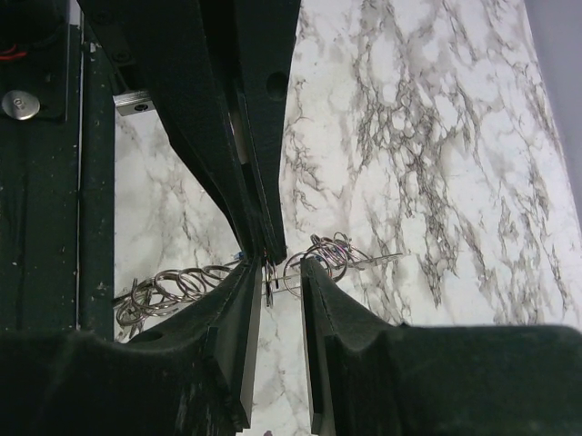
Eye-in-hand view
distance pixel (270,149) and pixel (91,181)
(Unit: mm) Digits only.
289

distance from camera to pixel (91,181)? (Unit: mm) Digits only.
349

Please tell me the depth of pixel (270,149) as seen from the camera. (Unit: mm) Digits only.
132

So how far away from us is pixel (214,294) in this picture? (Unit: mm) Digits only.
101

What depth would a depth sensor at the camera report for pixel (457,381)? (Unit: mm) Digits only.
30

